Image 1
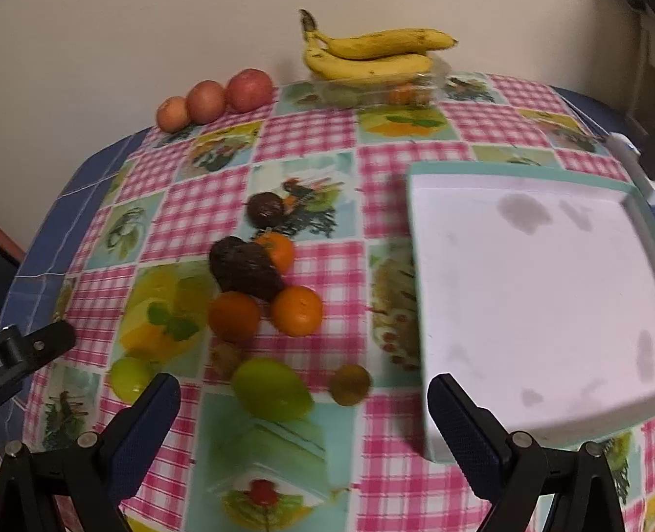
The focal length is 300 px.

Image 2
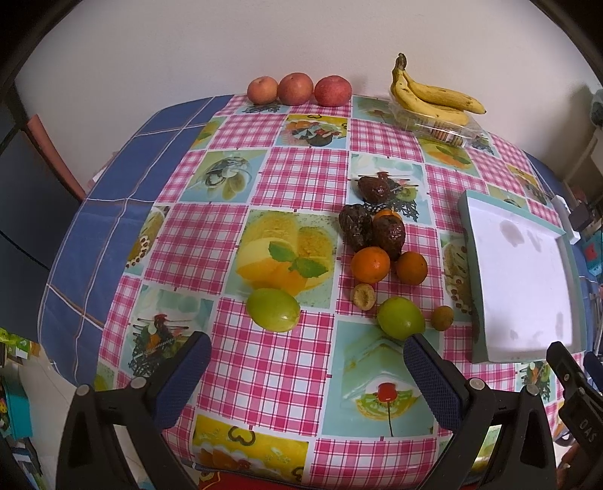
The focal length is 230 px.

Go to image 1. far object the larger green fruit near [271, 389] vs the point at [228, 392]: The point at [228, 392].
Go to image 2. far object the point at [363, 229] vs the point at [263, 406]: The point at [363, 229].
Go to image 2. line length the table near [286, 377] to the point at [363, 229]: 169 mm.
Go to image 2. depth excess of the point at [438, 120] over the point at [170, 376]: 227 mm.
